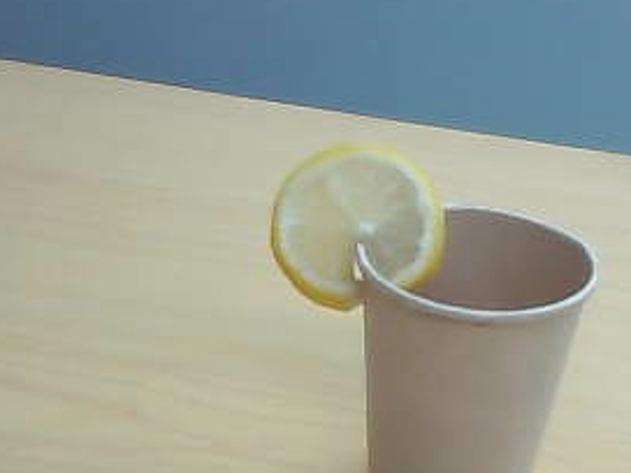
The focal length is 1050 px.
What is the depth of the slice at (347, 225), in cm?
31.6
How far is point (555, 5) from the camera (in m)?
0.664
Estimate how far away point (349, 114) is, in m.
0.706
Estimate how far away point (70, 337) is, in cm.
42.6
